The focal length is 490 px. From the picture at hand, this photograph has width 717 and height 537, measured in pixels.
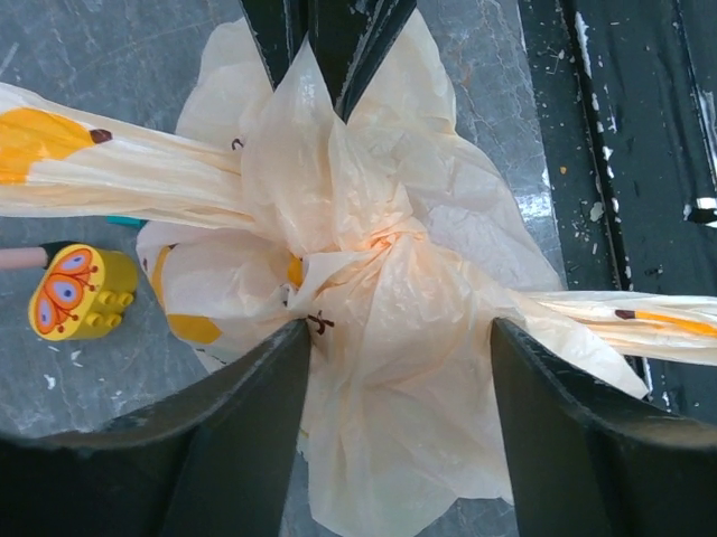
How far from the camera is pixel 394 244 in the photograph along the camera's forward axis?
13.4 centimetres

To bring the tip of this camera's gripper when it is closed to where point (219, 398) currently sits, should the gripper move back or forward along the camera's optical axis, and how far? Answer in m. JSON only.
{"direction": "back", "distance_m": 0.061}

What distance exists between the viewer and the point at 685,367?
0.26m

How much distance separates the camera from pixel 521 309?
14.1 centimetres

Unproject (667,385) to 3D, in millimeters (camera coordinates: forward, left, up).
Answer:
(262, -178, -68)

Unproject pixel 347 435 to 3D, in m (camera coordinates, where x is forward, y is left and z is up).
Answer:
(0.154, 0.003, -0.053)

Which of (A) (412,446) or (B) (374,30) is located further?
(A) (412,446)

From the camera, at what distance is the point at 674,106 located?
0.28 m

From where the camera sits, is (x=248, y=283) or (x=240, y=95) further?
(x=240, y=95)

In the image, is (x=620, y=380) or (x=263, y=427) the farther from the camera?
(x=620, y=380)

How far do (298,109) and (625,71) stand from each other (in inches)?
9.88

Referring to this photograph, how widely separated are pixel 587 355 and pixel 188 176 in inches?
5.29

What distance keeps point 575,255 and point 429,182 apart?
0.440ft

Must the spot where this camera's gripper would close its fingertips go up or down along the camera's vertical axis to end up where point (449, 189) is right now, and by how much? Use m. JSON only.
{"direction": "up", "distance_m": 0.053}

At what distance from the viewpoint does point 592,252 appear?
287 millimetres

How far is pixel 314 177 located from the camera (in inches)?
5.34

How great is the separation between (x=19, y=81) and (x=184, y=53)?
0.13m

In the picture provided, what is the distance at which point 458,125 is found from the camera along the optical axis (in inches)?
12.11

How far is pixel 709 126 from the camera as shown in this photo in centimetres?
26.9

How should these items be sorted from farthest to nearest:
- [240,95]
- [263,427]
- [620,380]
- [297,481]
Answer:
1. [297,481]
2. [240,95]
3. [620,380]
4. [263,427]

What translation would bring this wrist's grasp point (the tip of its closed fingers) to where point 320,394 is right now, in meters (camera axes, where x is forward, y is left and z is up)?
(0.000, 0.024, -0.019)

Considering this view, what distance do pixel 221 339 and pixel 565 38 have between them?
0.929 feet

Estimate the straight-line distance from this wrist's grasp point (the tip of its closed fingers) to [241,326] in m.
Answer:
0.05

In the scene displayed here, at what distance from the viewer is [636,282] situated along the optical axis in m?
0.27

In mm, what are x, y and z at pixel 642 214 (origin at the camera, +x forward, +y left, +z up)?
(275, -171, 33)

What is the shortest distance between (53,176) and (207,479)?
11.9 centimetres

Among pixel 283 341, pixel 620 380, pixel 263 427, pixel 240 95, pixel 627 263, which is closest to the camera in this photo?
pixel 263 427
